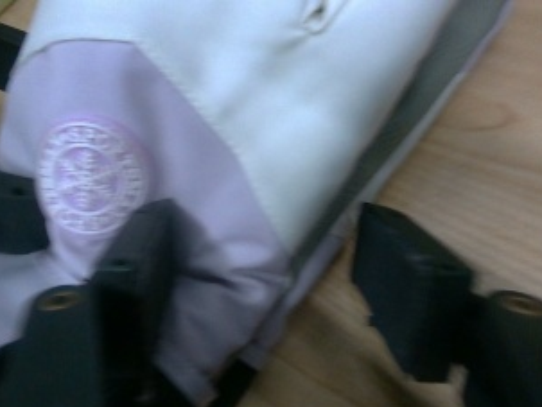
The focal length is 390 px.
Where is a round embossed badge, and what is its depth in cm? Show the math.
Pixel: (81, 155)
Edge pixels: (93, 121), (93, 233)
Apparent size = 233 - 121 = 112 px
Real size ≈ 2.6 cm
Depth = focal length * real size / apparent size = 390 * 2.6 / 112 = 9.1 cm
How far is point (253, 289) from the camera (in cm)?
8.2
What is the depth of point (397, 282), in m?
0.072
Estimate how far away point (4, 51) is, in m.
0.147
